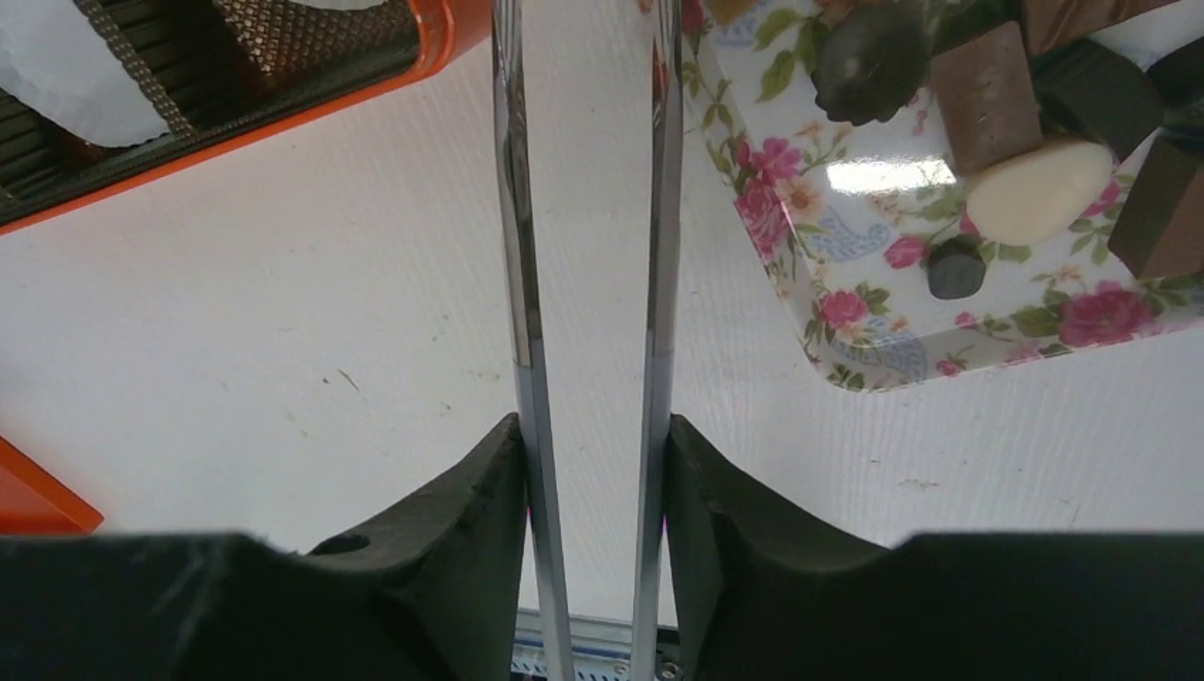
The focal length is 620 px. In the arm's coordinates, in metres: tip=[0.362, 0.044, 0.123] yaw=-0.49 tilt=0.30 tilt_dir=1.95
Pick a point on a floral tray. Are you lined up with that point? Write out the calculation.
Floral tray: at (846, 192)
Going straight down, the gripper lands at: (661, 228)
Error right in the picture: about 0.060 m
Error up in the picture: about 0.019 m
Picture right, in the arm's axes = (cos(yaw), sin(yaw)) = (cos(-0.49), sin(-0.49)) = (0.882, -0.471)
Picture up, in the arm's axes = (-sin(yaw), cos(yaw)) = (0.471, 0.882)
Move = error right * picture right + error up * picture up = 0.060 * (0.882, -0.471) + 0.019 * (0.471, 0.882) = (0.062, -0.012) m
New position = tip + move = (0.362, 0.044) + (0.062, -0.012) = (0.424, 0.032) m
Length of the move = sqrt(0.062^2 + (-0.012)^2) = 0.063 m
Lined up (within 0.02 m)? 0.063 >= 0.02, so no
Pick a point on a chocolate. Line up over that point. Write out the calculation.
Chocolate: at (980, 71)
Going straight down, the gripper lands at: (661, 228)
Error right in the picture: about 0.082 m
Error up in the picture: about 0.063 m
Picture right, in the arm's axes = (cos(yaw), sin(yaw)) = (cos(-0.49), sin(-0.49)) = (0.882, -0.471)
Picture up, in the arm's axes = (-sin(yaw), cos(yaw)) = (0.471, 0.882)
Move = error right * picture right + error up * picture up = 0.082 * (0.882, -0.471) + 0.063 * (0.471, 0.882) = (0.102, 0.017) m
New position = tip + move = (0.362, 0.044) + (0.102, 0.017) = (0.464, 0.061) m
Length of the move = sqrt(0.102^2 + 0.017^2) = 0.103 m
Already lined up (within 0.02 m)? 0.103 >= 0.02, so no
